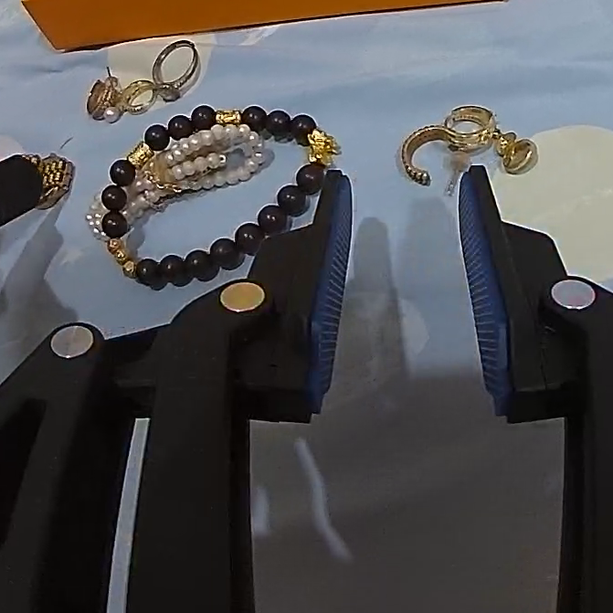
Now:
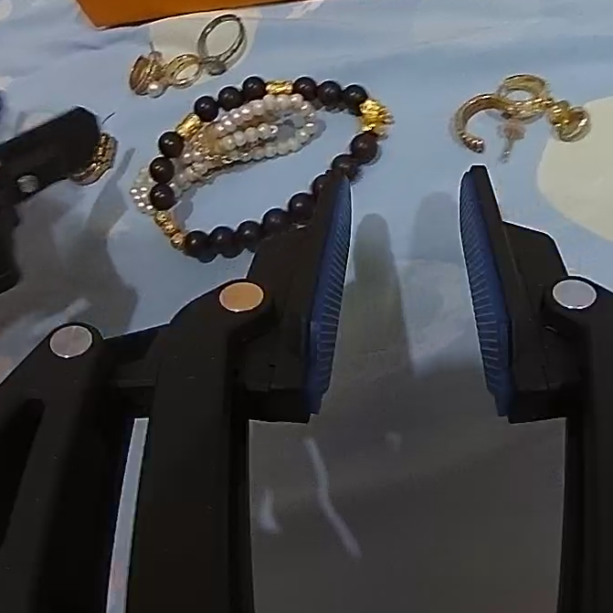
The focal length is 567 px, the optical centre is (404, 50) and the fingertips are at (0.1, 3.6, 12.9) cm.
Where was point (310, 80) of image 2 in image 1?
[259, 110]
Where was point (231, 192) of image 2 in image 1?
[181, 221]
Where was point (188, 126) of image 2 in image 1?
[139, 155]
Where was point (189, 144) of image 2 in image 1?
[140, 173]
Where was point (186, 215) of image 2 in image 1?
[138, 243]
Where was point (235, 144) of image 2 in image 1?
[184, 174]
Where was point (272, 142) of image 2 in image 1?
[221, 171]
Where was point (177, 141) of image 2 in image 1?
[129, 169]
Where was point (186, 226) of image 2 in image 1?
[138, 253]
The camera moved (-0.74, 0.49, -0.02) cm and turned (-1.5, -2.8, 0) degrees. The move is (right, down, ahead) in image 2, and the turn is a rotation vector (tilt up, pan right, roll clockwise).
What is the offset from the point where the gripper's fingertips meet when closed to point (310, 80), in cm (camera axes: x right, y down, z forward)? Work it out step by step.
Same point in image 1: (259, 110)
Lens distortion: too large to triangulate
Depth by eye ≈ 17.1 cm
Right of the camera = (x - centre x) × depth / focal length = (310 - 404) × 17.1 / 567 = -2.8 cm
Down from the camera = (y - centre y) × depth / focal length = (80 - 50) × 17.1 / 567 = 0.9 cm
Offset = (right, down, depth) - fingertips = (-2.8, 0.9, 17.1) - (0.1, 3.6, 12.9) = (-2.9, -2.7, 4.2) cm
Is that point where the fingertips would close? no
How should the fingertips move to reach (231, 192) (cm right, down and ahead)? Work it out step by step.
Same point in image 1: (181, 221)
Lens distortion: too large to triangulate
Depth by eye ≈ 16.0 cm
Right of the camera ≈ -5.2 cm
Down from the camera ≈ 4.2 cm
Offset = (right, down, depth) - fingertips = (-5.2, 4.2, 16.0) - (0.1, 3.6, 12.9) = (-5.3, 0.6, 3.1) cm
Is that point where the fingertips would close? no
